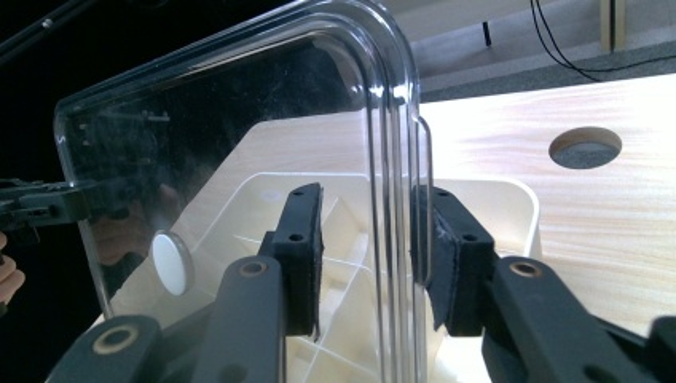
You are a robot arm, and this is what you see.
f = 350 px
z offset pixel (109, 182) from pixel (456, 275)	19 centimeters
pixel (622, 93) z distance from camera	30 centimeters
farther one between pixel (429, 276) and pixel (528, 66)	Pixel (528, 66)
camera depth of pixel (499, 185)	21 centimeters
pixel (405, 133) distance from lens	8 centimeters
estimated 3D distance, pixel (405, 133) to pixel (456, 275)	3 centimeters
